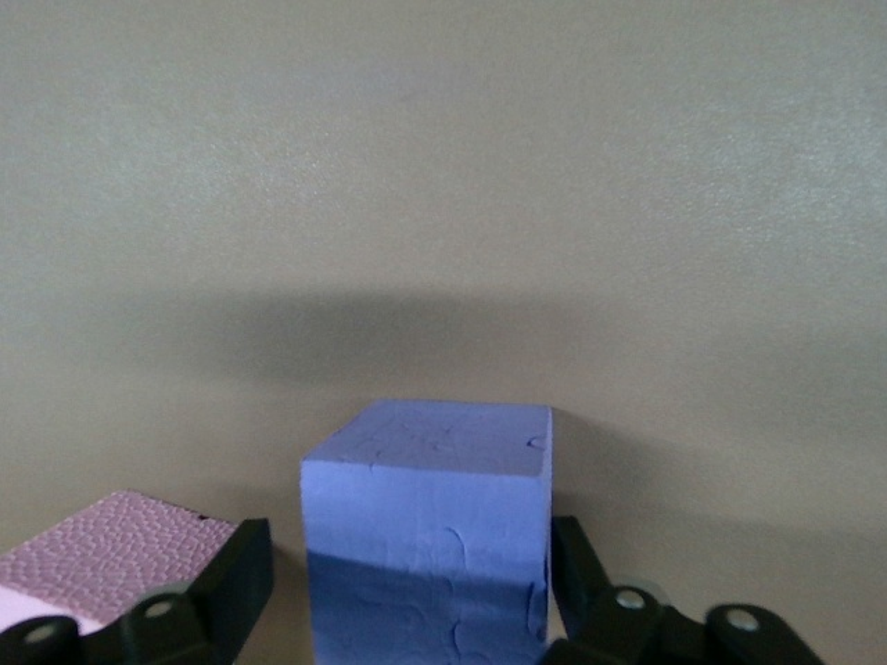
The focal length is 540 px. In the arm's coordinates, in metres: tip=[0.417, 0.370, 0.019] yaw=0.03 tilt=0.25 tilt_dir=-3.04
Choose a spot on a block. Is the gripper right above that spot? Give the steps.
Block: pixel (424, 528)
Going straight down, the gripper lands at: (411, 529)
Gap right in the picture ≈ 0.015 m
Gap up in the picture ≈ 0.020 m
Picture right, in the arm's axes = (cos(yaw), sin(yaw)) = (cos(0.03), sin(0.03)) = (1.000, 0.030)
Picture up, in the arm's axes = (-sin(yaw), cos(yaw)) = (-0.030, 1.000)
Move = gap right * picture right + gap up * picture up = 0.015 * (1.000, 0.030) + 0.020 * (-0.030, 1.000) = (0.014, 0.020) m
Goal = tip + move = (0.417, 0.370) + (0.014, 0.020) = (0.431, 0.390) m
Distance to move = sqrt(0.014^2 + 0.020^2) = 0.024 m
Lined up (within 0.02 m)? 0.024 >= 0.02, so no
